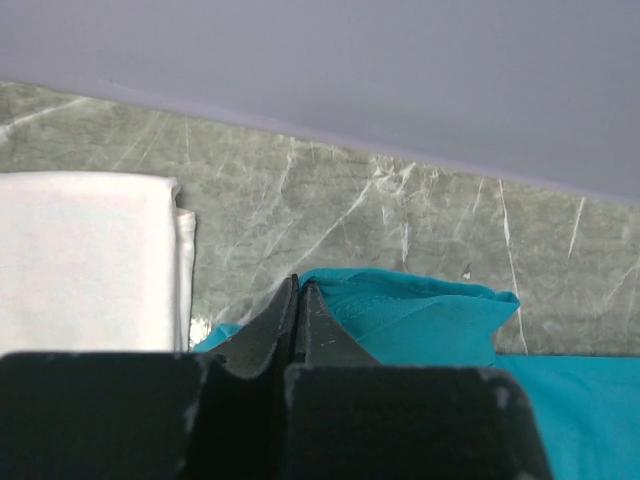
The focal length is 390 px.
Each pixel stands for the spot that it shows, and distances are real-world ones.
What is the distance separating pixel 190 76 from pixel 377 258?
0.192 m

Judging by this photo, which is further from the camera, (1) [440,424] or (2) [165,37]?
(2) [165,37]

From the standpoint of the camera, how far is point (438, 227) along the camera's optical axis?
13.06 inches

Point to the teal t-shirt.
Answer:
[420, 320]

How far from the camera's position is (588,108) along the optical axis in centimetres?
25.9

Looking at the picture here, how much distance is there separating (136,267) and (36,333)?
0.068 meters

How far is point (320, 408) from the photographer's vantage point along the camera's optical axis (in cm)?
3.1

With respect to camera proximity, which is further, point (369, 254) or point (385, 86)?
point (369, 254)

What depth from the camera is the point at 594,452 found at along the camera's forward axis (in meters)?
0.308

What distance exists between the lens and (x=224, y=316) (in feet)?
0.916

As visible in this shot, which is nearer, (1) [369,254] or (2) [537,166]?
(1) [369,254]

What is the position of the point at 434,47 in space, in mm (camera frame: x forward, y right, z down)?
(222, 66, -112)

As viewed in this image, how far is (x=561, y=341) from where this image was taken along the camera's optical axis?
334 mm

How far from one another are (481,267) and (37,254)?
328mm

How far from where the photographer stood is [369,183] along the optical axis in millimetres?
327

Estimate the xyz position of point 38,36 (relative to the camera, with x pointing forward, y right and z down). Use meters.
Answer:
(0.247, -0.179, -0.132)

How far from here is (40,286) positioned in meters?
0.241

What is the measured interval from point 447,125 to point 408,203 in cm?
6.9
